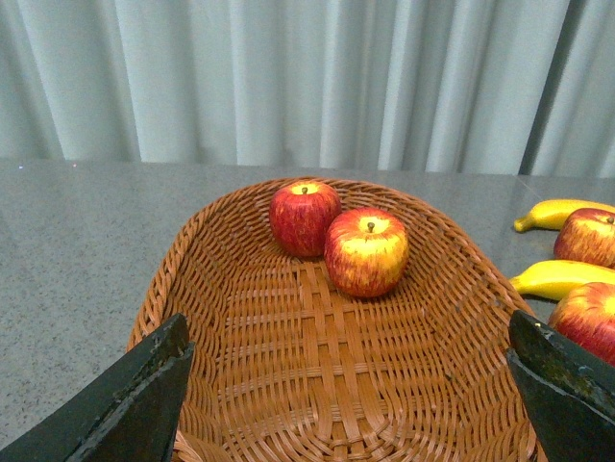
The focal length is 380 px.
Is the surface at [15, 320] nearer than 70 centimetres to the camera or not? Yes
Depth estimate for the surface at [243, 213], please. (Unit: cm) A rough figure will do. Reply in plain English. In this image, the depth of the surface at [243, 213] is roughly 39 centimetres.
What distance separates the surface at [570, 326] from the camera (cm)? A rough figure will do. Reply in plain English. The distance from the camera to the surface at [570, 326] is 25 centimetres.
